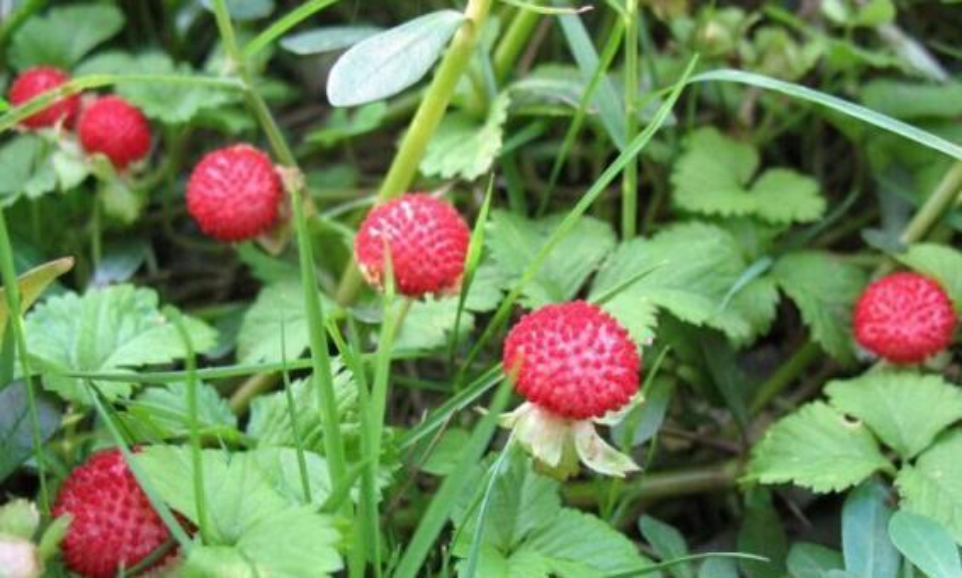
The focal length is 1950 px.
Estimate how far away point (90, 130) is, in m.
0.26
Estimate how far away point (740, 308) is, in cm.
25.0
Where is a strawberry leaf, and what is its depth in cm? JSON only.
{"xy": [816, 451], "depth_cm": 22.8}
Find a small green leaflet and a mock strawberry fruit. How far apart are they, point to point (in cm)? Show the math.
Small green leaflet: at (106, 337), depth ~ 23.2 cm
Mock strawberry fruit: at (571, 385), depth ~ 20.5 cm
Difference in the image plane ~ 5.4 cm
Depth difference = 23.2 - 20.5 = 2.7 cm
Distance = sqrt(difference in the image plane**2 + depth difference**2) = sqrt(5.4**2 + 2.7**2) = 6.0 cm
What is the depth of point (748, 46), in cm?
27.9
